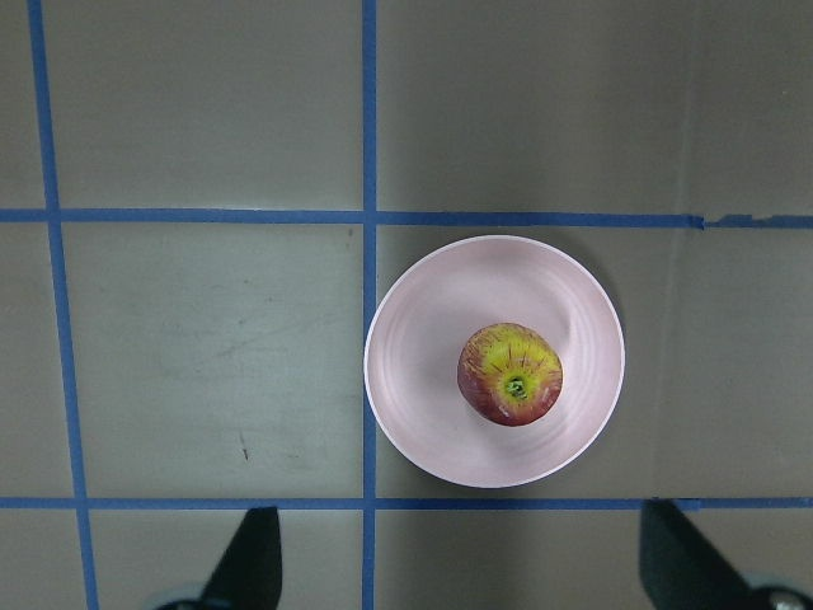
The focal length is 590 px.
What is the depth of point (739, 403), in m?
0.485
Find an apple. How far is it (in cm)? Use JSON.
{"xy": [508, 374], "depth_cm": 39.8}
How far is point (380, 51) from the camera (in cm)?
42.9
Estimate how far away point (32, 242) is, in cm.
44.9
